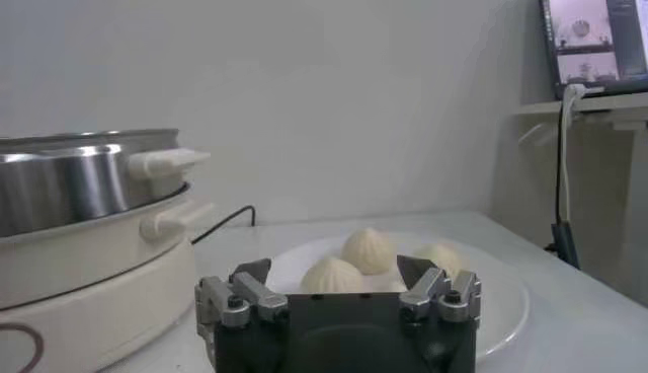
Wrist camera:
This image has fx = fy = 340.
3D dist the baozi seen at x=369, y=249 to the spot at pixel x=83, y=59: 65.2 cm
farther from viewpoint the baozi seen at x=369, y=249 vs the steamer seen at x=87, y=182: The baozi
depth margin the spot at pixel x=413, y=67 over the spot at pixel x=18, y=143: 43.7 cm
